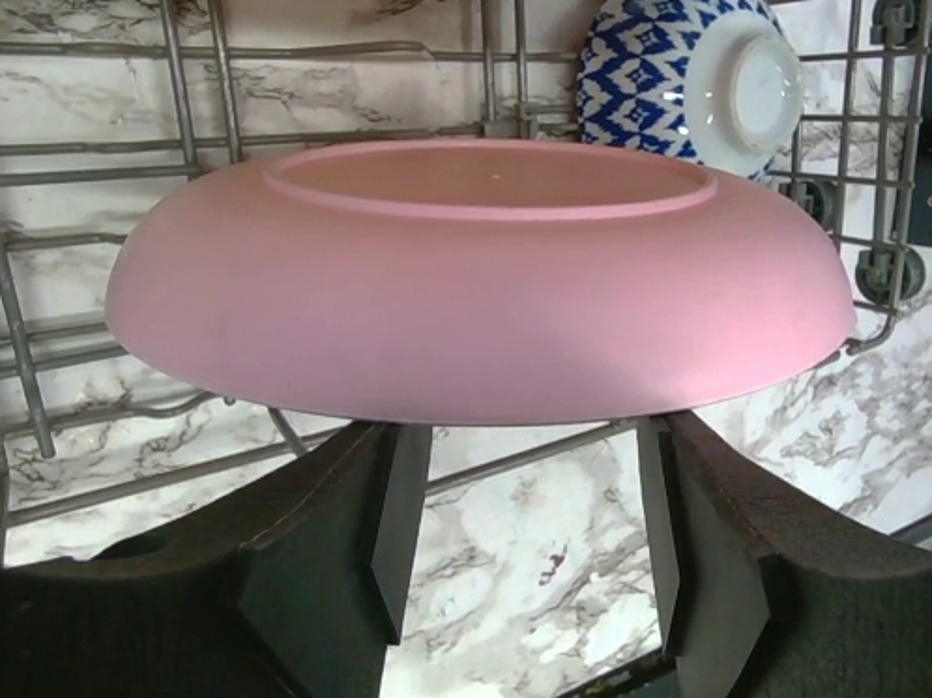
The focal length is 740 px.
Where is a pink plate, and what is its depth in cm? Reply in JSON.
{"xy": [429, 281], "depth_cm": 13.0}
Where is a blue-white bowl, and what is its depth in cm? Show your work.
Position in the image: (691, 70)
Edges: (584, 46), (804, 93)
Size in the image = √((804 − 584)² + (93 − 46)²) = 225 px
Physical size ≈ 9.8 cm
Depth = focal length × physical size ÷ size in the image = 740 × 9.8 ÷ 225 = 32.2 cm
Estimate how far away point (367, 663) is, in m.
0.109
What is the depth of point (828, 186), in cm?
38.7
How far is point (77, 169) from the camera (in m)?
0.233
